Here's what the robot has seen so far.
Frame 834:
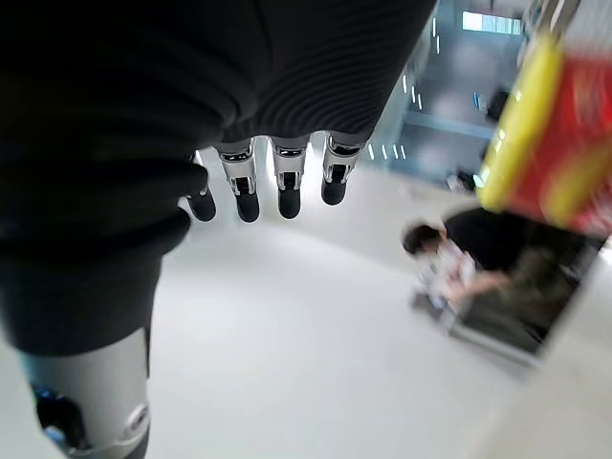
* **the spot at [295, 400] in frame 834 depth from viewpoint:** 1.012 m
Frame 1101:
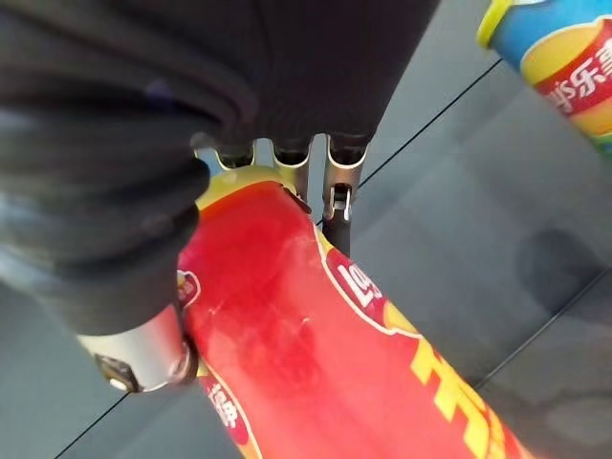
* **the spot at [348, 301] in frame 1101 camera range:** 0.085 m
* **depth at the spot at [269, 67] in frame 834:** 0.061 m
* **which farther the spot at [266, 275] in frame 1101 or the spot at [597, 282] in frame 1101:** The spot at [597, 282] in frame 1101
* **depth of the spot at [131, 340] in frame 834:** 0.065 m
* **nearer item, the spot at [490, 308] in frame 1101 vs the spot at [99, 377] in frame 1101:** The spot at [490, 308] in frame 1101
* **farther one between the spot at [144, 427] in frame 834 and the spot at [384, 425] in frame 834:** The spot at [384, 425] in frame 834
